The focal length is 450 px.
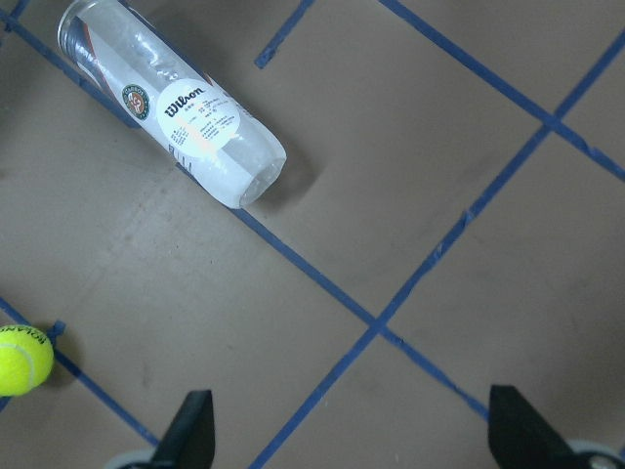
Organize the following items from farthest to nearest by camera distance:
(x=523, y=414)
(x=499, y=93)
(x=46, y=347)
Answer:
(x=46, y=347)
(x=499, y=93)
(x=523, y=414)

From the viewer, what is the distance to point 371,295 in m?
0.419

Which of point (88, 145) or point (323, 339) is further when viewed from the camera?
point (88, 145)

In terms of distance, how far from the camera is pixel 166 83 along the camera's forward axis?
0.368 meters

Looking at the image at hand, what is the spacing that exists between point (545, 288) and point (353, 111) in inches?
9.21

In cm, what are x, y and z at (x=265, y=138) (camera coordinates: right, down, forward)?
(-4.4, -7.7, 37.4)

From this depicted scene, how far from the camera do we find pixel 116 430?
460 millimetres

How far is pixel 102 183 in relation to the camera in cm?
45.5

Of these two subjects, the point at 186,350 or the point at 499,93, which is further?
the point at 186,350

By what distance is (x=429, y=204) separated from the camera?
410 millimetres

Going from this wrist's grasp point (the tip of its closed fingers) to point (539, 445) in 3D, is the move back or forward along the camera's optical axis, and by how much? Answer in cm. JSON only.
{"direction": "back", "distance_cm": 4.8}

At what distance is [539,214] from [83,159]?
0.441 metres

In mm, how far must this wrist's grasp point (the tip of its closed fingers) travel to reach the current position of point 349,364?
273

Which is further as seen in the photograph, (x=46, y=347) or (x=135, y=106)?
(x=46, y=347)

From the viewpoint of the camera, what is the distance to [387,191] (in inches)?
16.34

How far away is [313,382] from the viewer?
42.9 centimetres

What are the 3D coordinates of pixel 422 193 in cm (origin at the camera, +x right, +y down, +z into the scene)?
(9.5, -3.4, 41.1)

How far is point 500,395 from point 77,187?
1.480 ft

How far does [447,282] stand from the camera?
409 millimetres

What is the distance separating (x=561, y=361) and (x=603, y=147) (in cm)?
19.0

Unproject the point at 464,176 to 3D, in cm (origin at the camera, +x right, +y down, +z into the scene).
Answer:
(13.1, -4.9, 40.5)

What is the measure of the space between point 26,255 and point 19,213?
0.045 m

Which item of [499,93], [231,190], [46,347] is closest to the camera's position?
[231,190]

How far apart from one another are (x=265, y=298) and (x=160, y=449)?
32.3 cm

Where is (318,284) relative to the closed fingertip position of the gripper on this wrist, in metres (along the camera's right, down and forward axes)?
(-0.010, -0.010, 0.266)

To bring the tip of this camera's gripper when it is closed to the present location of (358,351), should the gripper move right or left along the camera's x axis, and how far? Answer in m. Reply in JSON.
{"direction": "right", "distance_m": 0.027}

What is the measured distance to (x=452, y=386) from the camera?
1.349 ft
